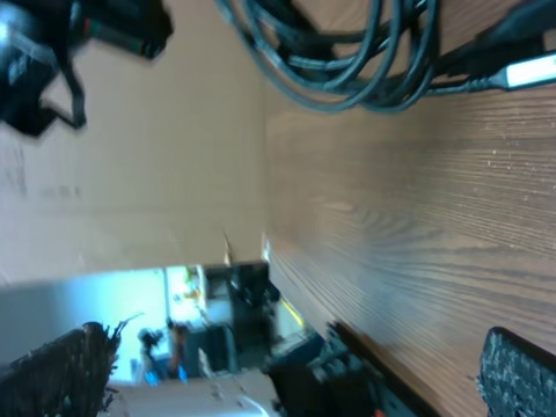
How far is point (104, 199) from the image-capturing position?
0.885m

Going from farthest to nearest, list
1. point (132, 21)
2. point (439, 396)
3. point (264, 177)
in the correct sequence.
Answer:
point (264, 177) → point (439, 396) → point (132, 21)

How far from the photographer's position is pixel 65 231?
87.0 cm

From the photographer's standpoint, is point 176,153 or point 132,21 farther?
point 176,153

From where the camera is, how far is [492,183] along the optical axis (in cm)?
31.2

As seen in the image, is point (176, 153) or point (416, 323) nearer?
point (416, 323)

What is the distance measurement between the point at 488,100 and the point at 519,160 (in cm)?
6.1

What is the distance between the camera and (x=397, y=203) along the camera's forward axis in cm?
44.7

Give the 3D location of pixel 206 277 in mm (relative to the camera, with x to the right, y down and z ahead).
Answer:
(-678, 662, 3673)

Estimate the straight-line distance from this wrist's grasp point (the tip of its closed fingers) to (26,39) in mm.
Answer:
192

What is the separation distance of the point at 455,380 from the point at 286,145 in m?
0.560

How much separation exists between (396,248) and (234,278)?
11.100 ft

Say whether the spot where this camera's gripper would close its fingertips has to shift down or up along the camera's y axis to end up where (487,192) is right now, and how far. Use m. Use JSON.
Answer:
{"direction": "up", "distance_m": 0.048}

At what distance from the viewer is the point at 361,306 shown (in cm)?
54.6

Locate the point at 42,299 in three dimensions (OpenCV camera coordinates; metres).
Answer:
(-2.126, 0.823, 3.527)

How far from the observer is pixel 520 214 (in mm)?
289

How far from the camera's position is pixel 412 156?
0.412m

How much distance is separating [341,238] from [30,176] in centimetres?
68.8

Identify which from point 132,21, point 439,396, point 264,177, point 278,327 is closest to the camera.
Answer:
point 132,21

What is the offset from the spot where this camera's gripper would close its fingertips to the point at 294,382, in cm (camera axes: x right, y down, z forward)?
(1.4, 16.8, 34.1)

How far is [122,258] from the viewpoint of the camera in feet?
2.987

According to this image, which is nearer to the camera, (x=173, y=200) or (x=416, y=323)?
(x=416, y=323)

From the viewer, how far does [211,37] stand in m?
0.914

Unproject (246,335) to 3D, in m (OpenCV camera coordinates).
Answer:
(-0.315, 1.279, 3.826)

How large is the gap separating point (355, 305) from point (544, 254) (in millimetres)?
330

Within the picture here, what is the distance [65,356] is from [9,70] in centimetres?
18.7

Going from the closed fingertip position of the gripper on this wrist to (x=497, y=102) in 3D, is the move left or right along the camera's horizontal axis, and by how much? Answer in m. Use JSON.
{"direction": "right", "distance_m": 0.179}
